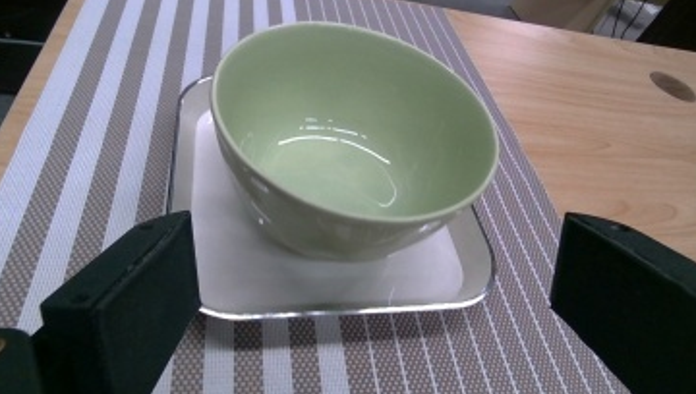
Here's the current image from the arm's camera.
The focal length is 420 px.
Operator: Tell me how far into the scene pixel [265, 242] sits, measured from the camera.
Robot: 19.8 cm.
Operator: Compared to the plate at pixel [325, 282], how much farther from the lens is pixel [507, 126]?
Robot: 12.5 cm.
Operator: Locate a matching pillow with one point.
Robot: I can't see the matching pillow here.
